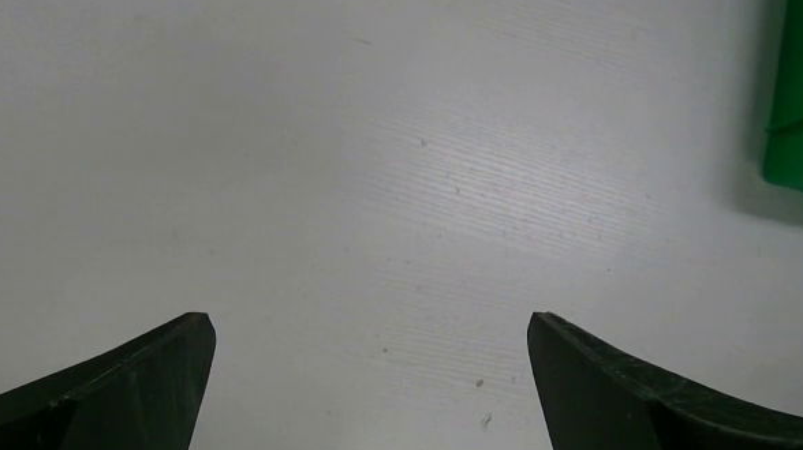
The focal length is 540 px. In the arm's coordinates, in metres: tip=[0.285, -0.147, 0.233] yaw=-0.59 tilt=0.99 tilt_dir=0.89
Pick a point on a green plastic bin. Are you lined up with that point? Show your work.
Green plastic bin: at (792, 156)
Going straight down, the gripper lands at: (337, 318)
Error right in the image: about 0.323 m
Error up in the image: about 0.113 m
Image right, in the arm's axes = (cos(yaw), sin(yaw)) = (cos(-0.59), sin(-0.59)) = (0.831, -0.556)
Image up, in the arm's axes = (-sin(yaw), cos(yaw)) = (0.556, 0.831)
Move = error right * image right + error up * image up = 0.323 * (0.831, -0.556) + 0.113 * (0.556, 0.831) = (0.331, -0.086) m
Target = tip + move = (0.285, -0.147) + (0.331, -0.086) = (0.616, -0.233) m
Length of the move = sqrt(0.331^2 + (-0.086)^2) = 0.342 m
Lined up (within 0.02 m)? 0.342 >= 0.02, so no
